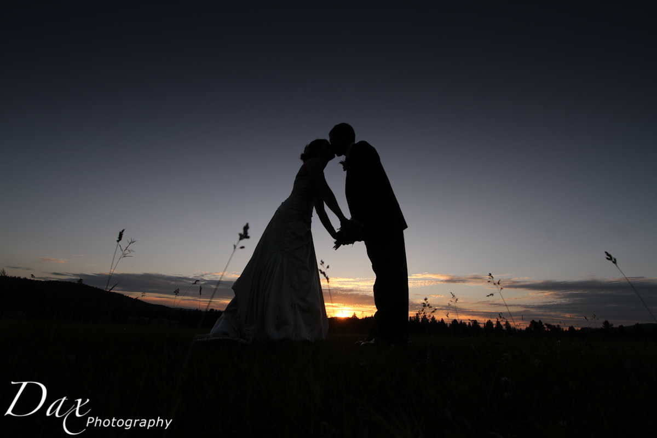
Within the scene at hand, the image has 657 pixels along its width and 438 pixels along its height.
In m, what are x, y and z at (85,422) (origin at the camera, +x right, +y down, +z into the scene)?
(-0.95, 0.79, 1.12)

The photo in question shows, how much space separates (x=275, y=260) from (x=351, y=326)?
6.02m

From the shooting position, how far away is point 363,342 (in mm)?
4137

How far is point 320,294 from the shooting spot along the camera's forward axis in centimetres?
485

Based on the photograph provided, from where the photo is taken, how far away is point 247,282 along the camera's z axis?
4484 millimetres

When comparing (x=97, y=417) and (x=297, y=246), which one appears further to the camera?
(x=297, y=246)

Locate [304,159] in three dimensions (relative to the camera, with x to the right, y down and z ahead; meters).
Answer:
(-0.45, -1.11, 5.39)

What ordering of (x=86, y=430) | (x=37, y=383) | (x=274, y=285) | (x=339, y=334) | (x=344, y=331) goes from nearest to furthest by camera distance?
1. (x=86, y=430)
2. (x=37, y=383)
3. (x=274, y=285)
4. (x=339, y=334)
5. (x=344, y=331)

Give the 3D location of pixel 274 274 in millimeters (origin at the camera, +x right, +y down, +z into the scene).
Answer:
(-810, 826, 4328)

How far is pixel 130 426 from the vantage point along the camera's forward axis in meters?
1.07

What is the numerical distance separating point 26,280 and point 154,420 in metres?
7.15

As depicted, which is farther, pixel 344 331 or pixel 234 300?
pixel 344 331

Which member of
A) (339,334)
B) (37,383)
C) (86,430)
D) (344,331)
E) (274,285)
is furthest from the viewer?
(344,331)

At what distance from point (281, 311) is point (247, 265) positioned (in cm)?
102

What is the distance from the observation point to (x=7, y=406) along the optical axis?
1.18m

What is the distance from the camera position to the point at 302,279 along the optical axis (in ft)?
14.9

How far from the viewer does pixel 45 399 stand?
1.30 meters

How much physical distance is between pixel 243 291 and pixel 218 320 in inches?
22.7

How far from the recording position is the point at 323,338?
4.52m

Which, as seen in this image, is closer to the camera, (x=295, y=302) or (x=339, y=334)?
(x=295, y=302)

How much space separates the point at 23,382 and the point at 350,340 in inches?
175

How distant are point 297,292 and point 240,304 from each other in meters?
0.87

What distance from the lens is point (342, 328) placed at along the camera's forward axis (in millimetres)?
9031
